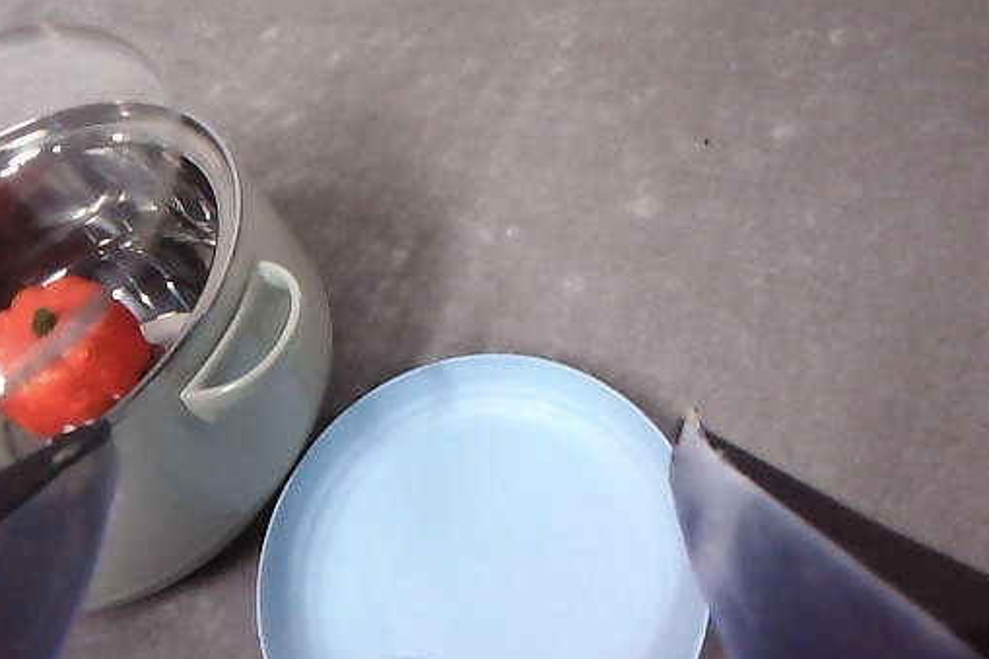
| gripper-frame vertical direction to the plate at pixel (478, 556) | down |
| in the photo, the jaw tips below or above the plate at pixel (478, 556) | above |
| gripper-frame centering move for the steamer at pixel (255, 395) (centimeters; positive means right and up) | -6.1, -11.7 |
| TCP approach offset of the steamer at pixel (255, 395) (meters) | 0.224 |
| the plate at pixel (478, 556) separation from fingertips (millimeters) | 288 |
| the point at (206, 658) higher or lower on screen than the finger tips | lower |
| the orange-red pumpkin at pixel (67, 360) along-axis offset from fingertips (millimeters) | 262 |
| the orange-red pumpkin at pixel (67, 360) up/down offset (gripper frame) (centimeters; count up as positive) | -11.9 |
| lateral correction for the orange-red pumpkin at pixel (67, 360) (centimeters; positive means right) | -15.7 |
